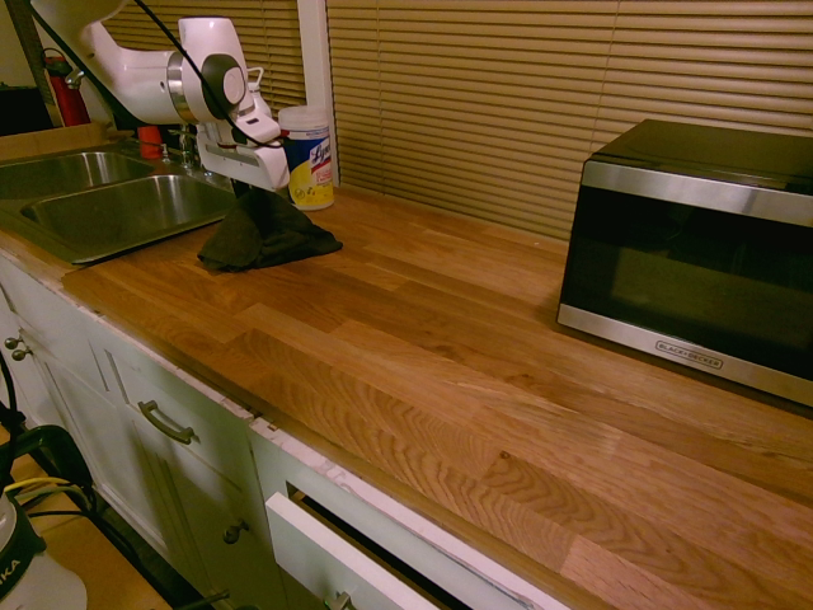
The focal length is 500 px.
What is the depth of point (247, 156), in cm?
82.3
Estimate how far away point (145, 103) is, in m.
0.680
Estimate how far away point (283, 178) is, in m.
0.826
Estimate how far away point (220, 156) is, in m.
0.867
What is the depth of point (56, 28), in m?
0.548
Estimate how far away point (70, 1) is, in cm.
48.6
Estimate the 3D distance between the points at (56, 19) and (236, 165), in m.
0.339
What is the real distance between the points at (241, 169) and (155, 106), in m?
0.182
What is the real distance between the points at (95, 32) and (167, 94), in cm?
9.9
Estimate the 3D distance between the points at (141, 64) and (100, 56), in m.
0.061
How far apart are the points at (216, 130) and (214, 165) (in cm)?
11.5
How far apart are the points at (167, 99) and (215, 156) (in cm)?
20.3
